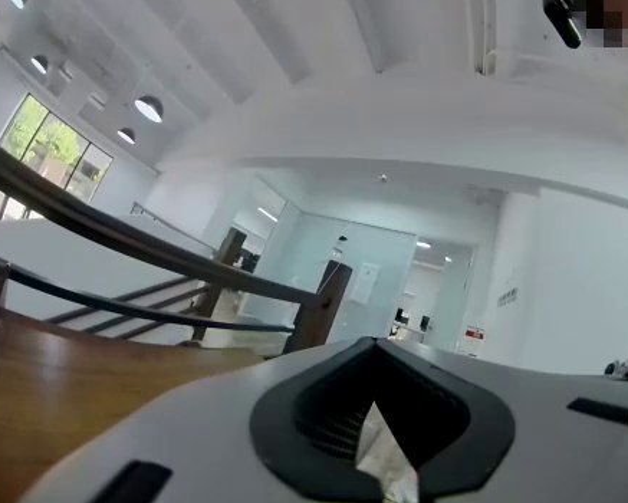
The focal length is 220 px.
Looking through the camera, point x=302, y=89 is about 8.7 feet away.
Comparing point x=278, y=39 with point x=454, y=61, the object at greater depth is point x=278, y=39.
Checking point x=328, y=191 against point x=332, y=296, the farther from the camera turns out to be point x=328, y=191.
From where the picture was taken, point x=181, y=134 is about 15.1 feet away.
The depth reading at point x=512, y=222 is 5.5 feet.
